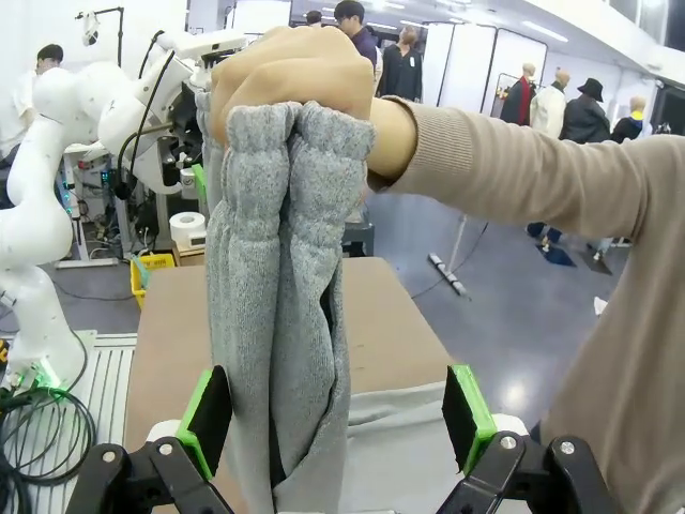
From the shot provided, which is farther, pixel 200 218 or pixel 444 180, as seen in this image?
pixel 200 218

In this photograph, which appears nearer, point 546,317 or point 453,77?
point 546,317

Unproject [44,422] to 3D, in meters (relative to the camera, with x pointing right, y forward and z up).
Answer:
(-0.609, 0.575, -0.313)

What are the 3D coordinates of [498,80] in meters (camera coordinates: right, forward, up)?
(2.165, 4.720, 2.633)

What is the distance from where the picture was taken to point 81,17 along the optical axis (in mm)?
1718

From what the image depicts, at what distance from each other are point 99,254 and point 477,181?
8.972 ft

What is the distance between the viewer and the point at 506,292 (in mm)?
2602

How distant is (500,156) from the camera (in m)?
0.29

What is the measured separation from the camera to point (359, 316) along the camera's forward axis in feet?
2.65

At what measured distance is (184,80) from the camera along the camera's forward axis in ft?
1.19

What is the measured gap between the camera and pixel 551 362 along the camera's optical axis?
6.638 feet

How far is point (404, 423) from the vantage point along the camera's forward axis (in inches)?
23.01

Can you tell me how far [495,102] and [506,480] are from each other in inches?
217.47

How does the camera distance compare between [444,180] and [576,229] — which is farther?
[576,229]

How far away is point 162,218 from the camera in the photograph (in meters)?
2.27

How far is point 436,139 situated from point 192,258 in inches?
81.10

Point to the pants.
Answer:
(277,300)

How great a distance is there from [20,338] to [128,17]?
3701mm
